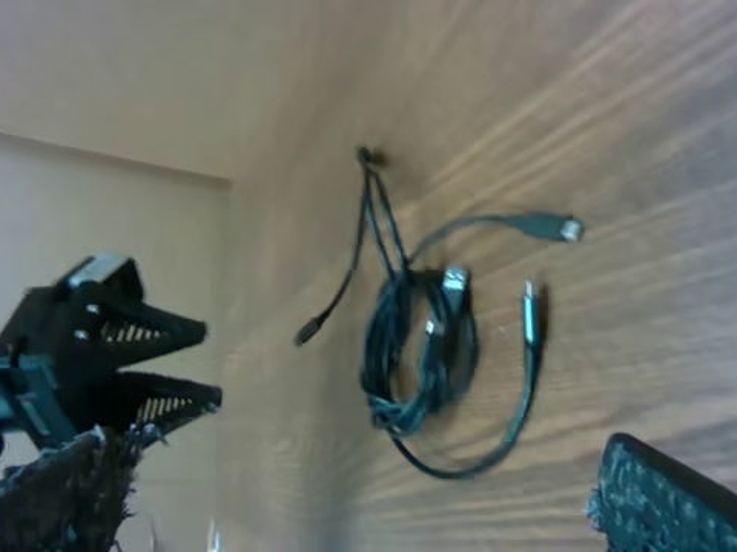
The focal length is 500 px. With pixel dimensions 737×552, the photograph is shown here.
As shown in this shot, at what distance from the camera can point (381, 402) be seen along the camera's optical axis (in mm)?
340

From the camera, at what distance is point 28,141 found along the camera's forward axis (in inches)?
38.68

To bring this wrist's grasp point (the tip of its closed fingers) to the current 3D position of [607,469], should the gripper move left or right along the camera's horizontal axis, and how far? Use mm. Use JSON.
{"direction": "right", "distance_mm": 44}

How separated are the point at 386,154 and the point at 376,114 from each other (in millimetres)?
48

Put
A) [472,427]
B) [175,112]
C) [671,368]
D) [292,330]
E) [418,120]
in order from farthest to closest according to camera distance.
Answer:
1. [175,112]
2. [292,330]
3. [418,120]
4. [472,427]
5. [671,368]

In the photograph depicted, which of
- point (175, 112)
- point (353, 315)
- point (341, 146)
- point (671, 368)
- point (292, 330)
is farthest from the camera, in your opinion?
point (175, 112)

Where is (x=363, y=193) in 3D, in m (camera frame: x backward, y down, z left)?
(-0.450, -0.074, 0.005)

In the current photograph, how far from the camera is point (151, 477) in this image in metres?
0.925

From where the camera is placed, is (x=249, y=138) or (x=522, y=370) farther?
(x=249, y=138)

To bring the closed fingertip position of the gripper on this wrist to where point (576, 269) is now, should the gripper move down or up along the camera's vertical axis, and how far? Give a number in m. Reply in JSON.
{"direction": "up", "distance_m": 0.038}

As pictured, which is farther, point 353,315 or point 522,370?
point 353,315

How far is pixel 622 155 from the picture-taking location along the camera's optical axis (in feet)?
0.684

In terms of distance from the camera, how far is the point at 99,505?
0.082 metres

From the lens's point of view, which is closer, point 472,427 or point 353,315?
point 472,427

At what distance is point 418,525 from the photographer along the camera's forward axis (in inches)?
12.66

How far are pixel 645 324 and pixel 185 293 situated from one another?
0.987 metres

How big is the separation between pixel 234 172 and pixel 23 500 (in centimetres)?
104.9

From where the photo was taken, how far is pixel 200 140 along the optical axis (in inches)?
36.92

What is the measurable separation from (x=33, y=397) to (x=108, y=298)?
0.064m

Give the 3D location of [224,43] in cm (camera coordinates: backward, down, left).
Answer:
(-71.2, -33.4, 20.6)

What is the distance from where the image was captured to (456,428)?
295 mm

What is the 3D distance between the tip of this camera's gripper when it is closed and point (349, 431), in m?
0.349

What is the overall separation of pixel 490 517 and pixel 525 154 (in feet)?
0.635

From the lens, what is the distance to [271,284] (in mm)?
710

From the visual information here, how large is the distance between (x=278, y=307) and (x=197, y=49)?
0.397 meters

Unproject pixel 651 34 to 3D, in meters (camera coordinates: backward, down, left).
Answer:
(-0.201, -0.099, -0.116)

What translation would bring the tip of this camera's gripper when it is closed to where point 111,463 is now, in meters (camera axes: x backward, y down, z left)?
(0.009, -0.002, 0.045)
